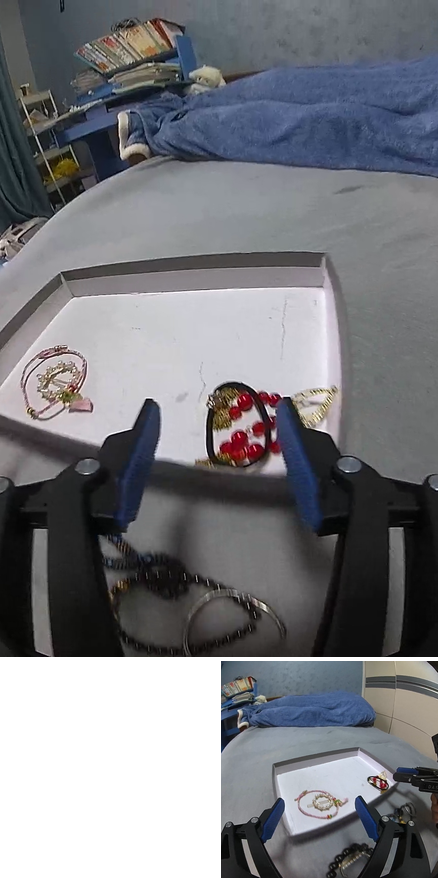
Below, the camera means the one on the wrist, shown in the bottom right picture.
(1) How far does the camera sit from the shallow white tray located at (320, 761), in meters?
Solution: about 0.303 meters
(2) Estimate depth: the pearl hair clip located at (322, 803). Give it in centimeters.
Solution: about 19.5 centimeters
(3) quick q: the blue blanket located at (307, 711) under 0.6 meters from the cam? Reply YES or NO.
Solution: NO
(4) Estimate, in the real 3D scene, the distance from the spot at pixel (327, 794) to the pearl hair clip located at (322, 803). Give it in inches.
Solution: about 1.1 inches
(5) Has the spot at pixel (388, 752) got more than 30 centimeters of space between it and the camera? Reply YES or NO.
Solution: YES
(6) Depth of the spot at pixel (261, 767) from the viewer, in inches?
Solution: about 10.8 inches
